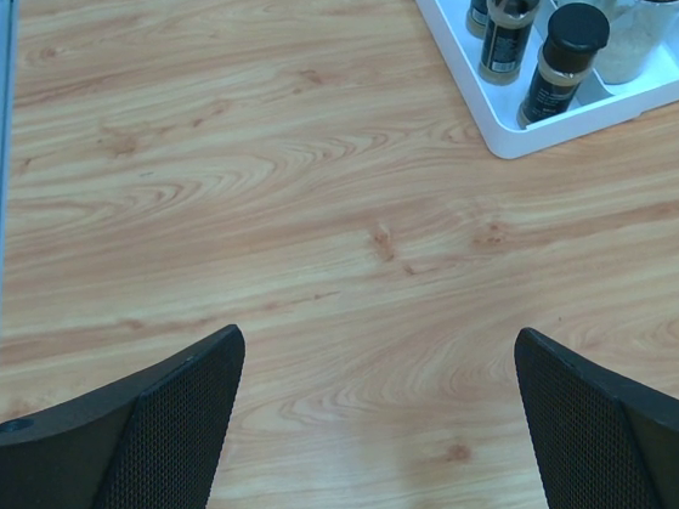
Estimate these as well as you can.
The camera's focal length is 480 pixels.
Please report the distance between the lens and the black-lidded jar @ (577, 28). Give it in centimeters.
roughly 31.4 centimeters
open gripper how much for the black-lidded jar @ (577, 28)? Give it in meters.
roughly 0.035 meters
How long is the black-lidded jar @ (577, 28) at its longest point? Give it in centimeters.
roughly 8.2 centimeters
